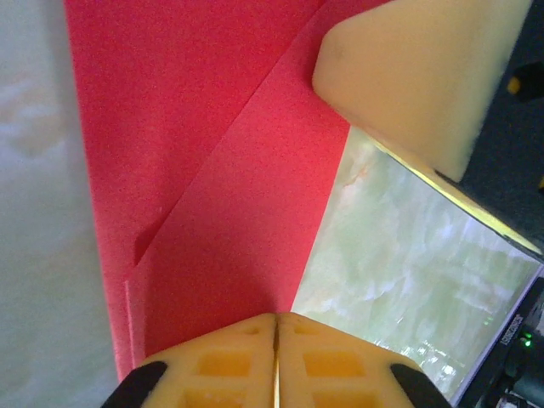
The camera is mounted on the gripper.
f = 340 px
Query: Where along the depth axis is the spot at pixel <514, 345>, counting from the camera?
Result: 0.312 metres
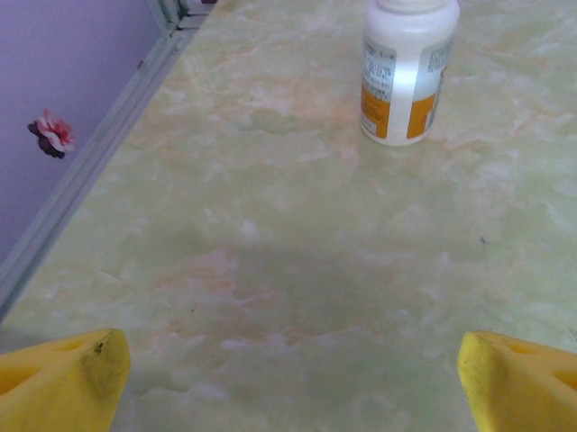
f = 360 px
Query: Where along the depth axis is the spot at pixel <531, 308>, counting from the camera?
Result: 0.175 metres
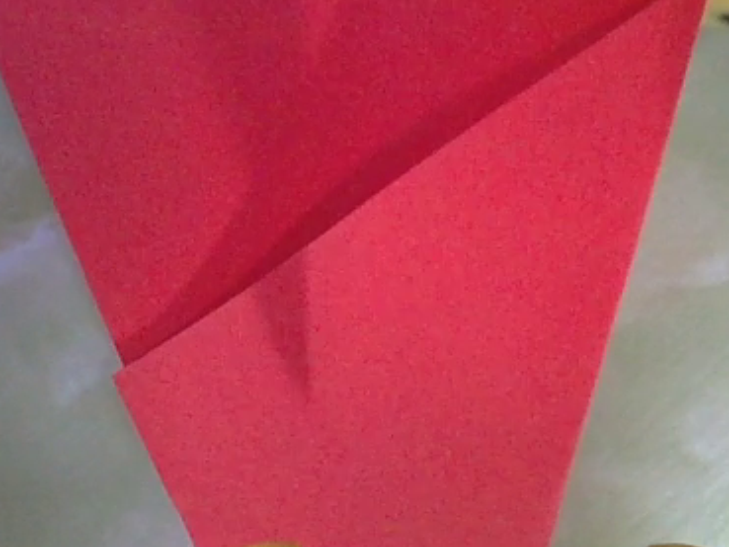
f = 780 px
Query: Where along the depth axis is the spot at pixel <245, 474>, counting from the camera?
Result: 0.124 metres
